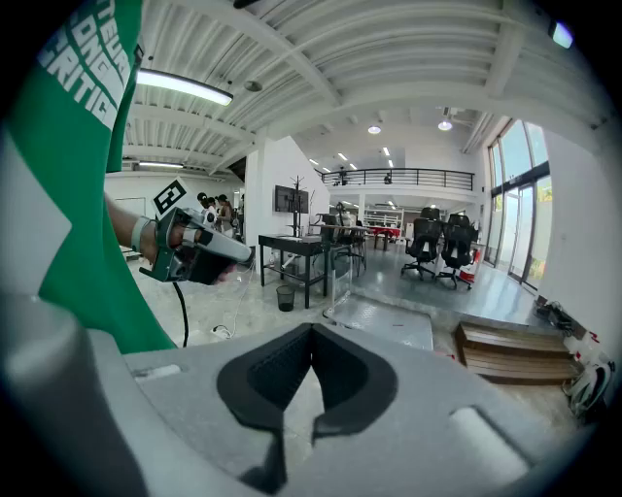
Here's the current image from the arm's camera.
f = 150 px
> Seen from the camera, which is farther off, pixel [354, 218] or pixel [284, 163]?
pixel [354, 218]
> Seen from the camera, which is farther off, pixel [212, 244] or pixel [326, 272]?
pixel [326, 272]
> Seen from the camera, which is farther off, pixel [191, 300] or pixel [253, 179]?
pixel [253, 179]
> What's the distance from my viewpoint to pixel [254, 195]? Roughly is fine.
3.0 m
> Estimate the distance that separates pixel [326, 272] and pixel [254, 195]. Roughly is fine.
2.3 m
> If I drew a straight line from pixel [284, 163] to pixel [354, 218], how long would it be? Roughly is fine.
2.7 m
